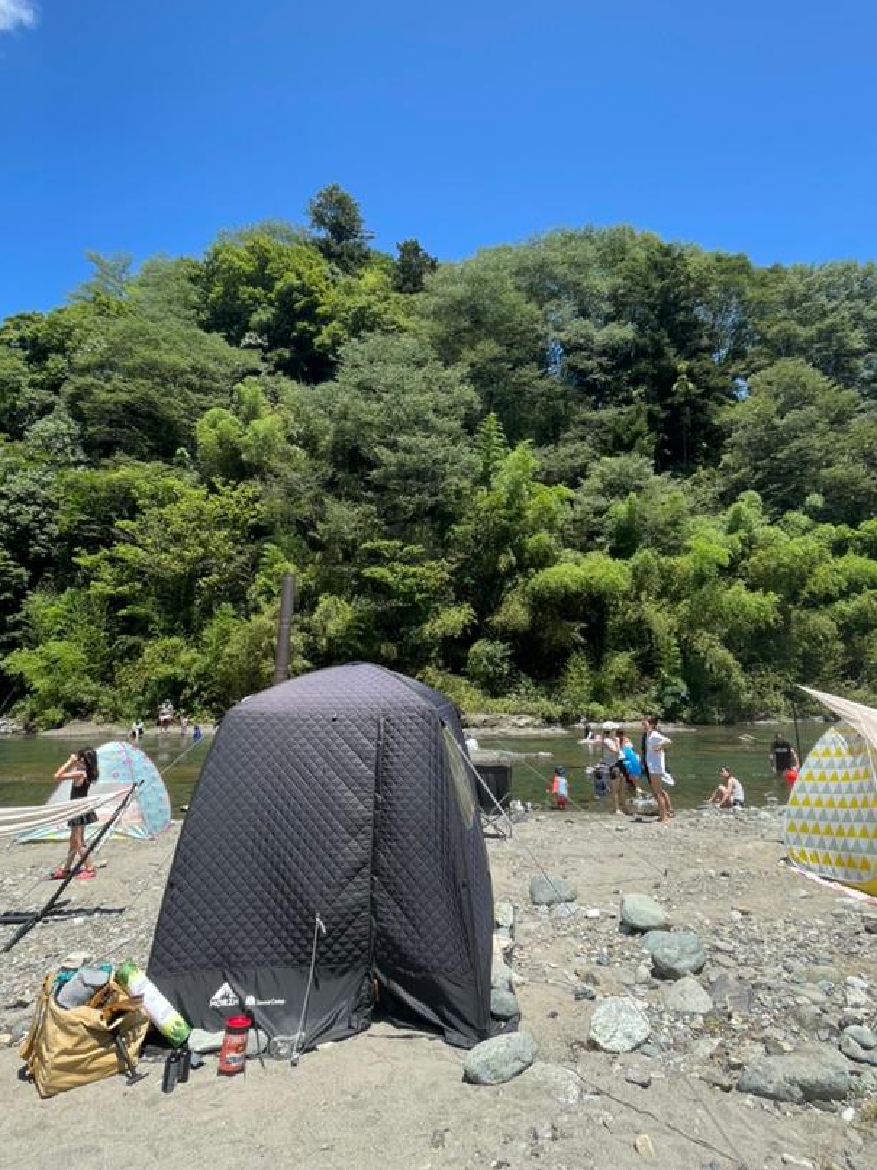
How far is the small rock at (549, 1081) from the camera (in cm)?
410.5
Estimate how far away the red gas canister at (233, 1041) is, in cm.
424.6
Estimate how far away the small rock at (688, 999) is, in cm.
500.0
